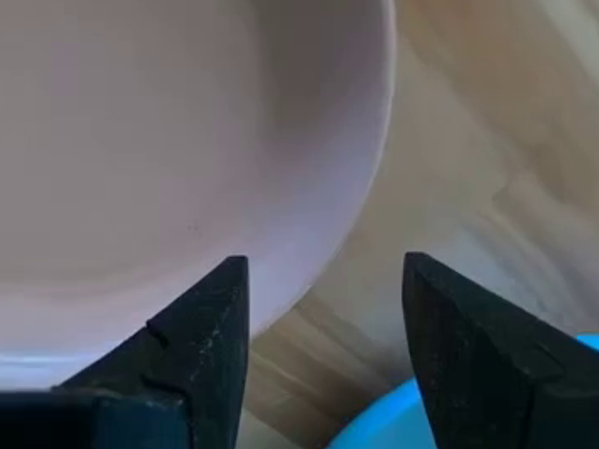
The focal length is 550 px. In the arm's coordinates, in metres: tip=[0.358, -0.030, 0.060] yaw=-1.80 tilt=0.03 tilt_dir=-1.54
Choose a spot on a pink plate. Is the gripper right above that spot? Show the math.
Pink plate: at (58, 66)
Going straight down, the gripper lands at: (305, 168)
Gap right in the image ~ -0.072 m
Gap up in the image ~ 0.032 m
Image right, in the arm's axes = (cos(yaw), sin(yaw)) = (cos(-1.80), sin(-1.80)) = (-0.227, -0.974)
Image up, in the arm's axes = (-sin(yaw), cos(yaw)) = (0.974, -0.227)
Move = gap right * image right + gap up * image up = -0.072 * (-0.227, -0.974) + 0.032 * (0.974, -0.227) = (0.048, 0.063) m
Target = tip + move = (0.358, -0.030) + (0.048, 0.063) = (0.406, 0.033) m
Length of the move = sqrt(0.048**2 + 0.063**2) = 0.079 m
Lined up (within 0.02 m)? 0.079 >= 0.02, so no
